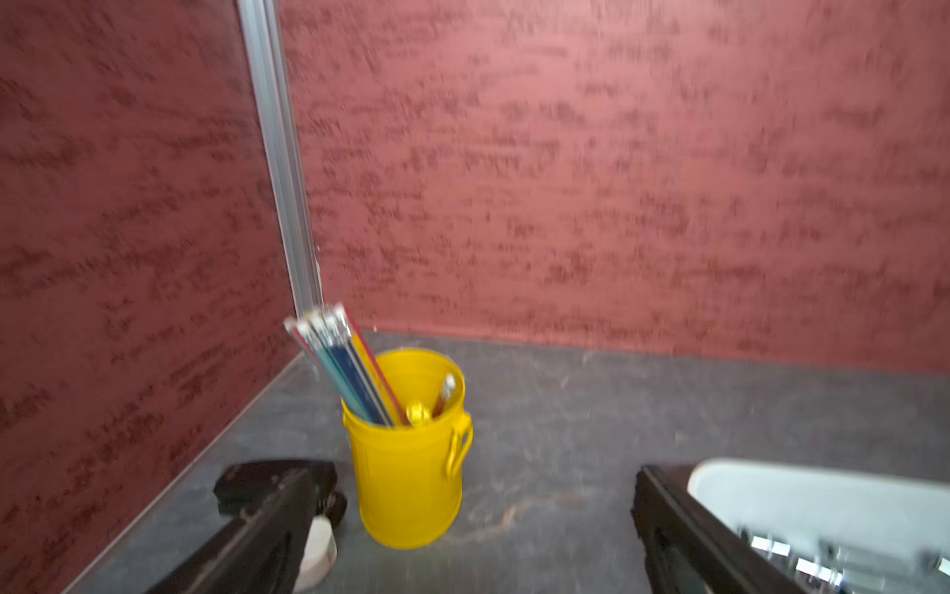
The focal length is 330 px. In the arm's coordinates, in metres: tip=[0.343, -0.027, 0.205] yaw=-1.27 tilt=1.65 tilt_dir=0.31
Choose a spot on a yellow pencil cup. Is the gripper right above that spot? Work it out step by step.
Yellow pencil cup: pixel (411, 462)
Going straight down, the gripper lands: below the picture
Gap right in the picture: about -0.038 m
Gap up in the picture: about 0.110 m
Picture right, in the arm's axes = (cos(yaw), sin(yaw)) = (cos(-1.27), sin(-1.27)) = (0.296, -0.955)
Picture up, in the arm's axes = (-sin(yaw), cos(yaw)) = (0.955, 0.296)
Move = gap right * picture right + gap up * picture up = -0.038 * (0.296, -0.955) + 0.110 * (0.955, 0.296) = (0.094, 0.069) m
Goal = tip + move = (0.343, -0.027) + (0.094, 0.069) = (0.437, 0.042) m
Length of the move = sqrt(0.094^2 + 0.069^2) = 0.117 m
Lined up (within 0.02 m)? 0.117 >= 0.02, so no
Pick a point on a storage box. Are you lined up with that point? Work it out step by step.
Storage box: pixel (822, 489)
Going straight down, the gripper lands: below the picture
Gap right in the picture: about 0.306 m
Gap up in the picture: about 0.135 m
Picture right, in the arm's axes = (cos(yaw), sin(yaw)) = (cos(-1.27), sin(-1.27)) = (0.296, -0.955)
Picture up, in the arm's axes = (-sin(yaw), cos(yaw)) = (0.955, 0.296)
Move = gap right * picture right + gap up * picture up = 0.306 * (0.296, -0.955) + 0.135 * (0.955, 0.296) = (0.220, -0.252) m
Goal = tip + move = (0.343, -0.027) + (0.220, -0.252) = (0.563, -0.279) m
Length of the move = sqrt(0.220^2 + (-0.252)^2) = 0.335 m
Lined up (within 0.02 m)? 0.335 >= 0.02, so no
